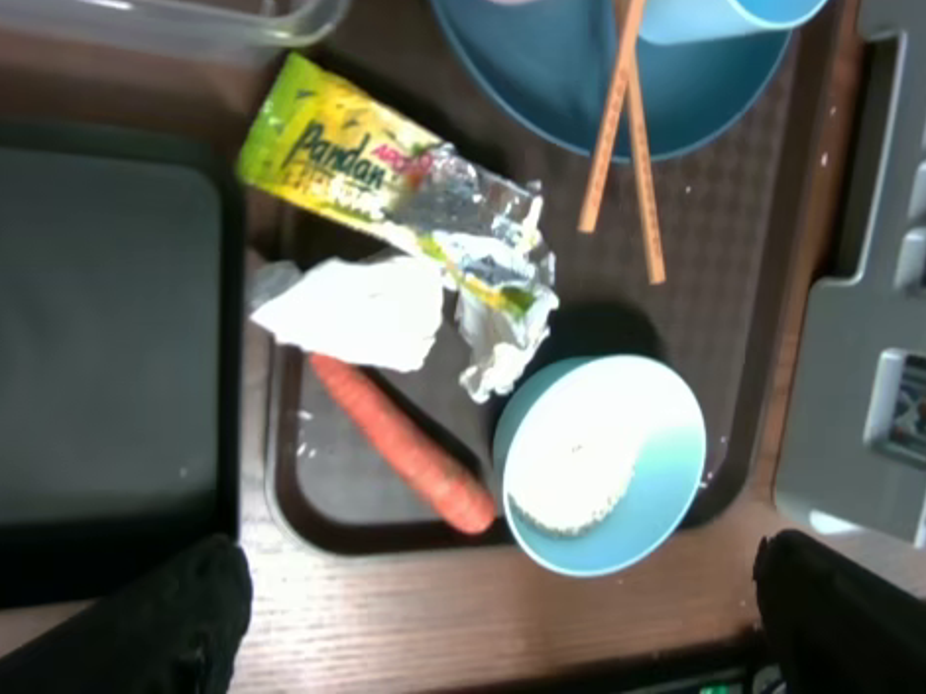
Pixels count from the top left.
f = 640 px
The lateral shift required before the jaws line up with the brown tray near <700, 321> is 12 cm right.
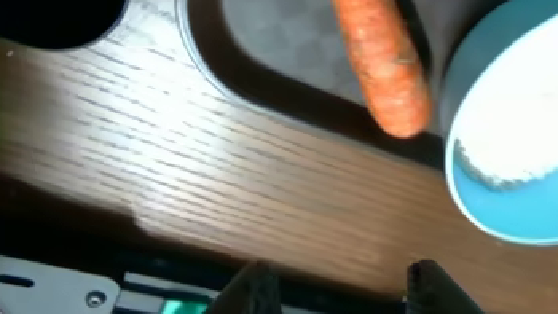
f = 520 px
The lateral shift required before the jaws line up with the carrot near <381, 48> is 2 cm right.
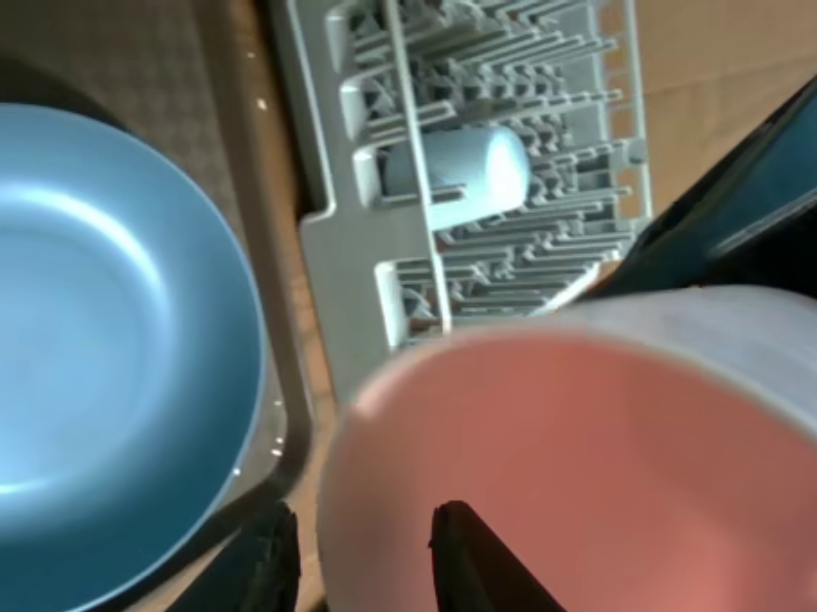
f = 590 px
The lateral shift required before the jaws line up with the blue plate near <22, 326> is 15 cm left.
